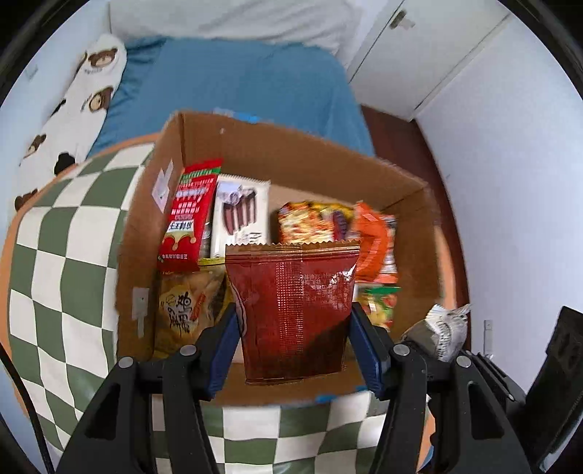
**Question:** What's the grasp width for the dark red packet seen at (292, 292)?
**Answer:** Around 2.2 inches.

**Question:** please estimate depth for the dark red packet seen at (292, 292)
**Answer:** Around 4.1 inches.

